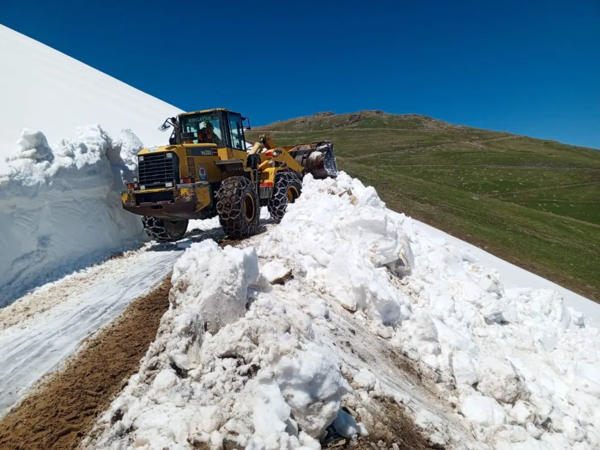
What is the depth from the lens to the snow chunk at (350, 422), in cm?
375.4
